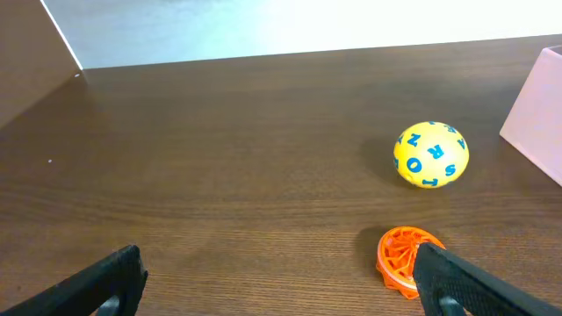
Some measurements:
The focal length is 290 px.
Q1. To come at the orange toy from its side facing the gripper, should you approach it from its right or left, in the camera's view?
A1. Left.

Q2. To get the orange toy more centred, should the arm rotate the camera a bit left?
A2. No.

